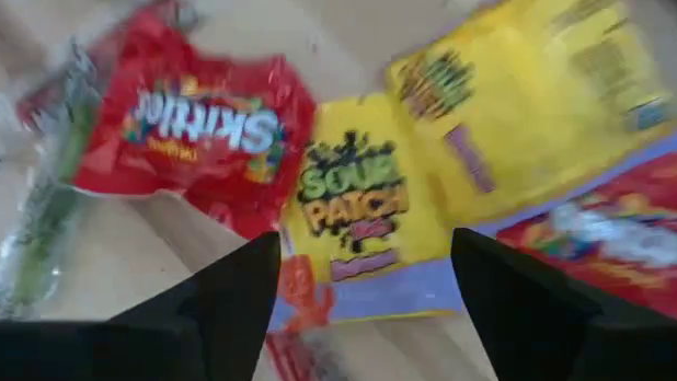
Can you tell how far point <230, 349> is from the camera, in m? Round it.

About 0.07m from the camera.

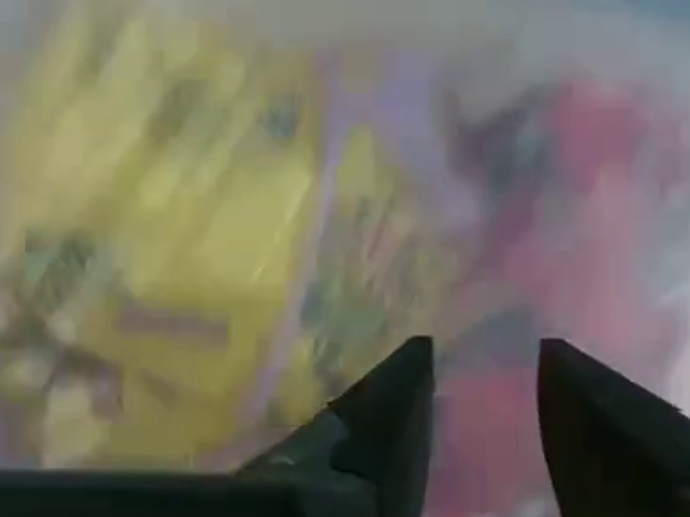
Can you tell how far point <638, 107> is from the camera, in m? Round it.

About 0.24m from the camera.

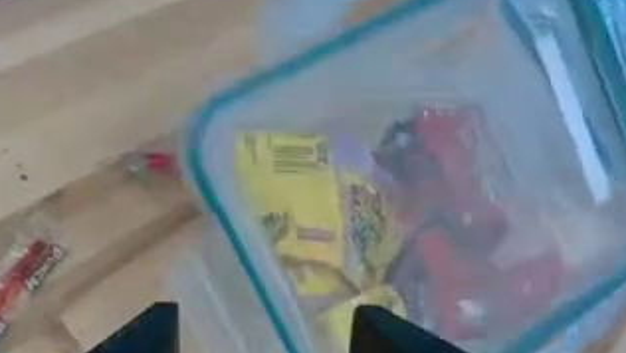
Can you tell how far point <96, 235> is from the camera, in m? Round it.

About 0.35m from the camera.

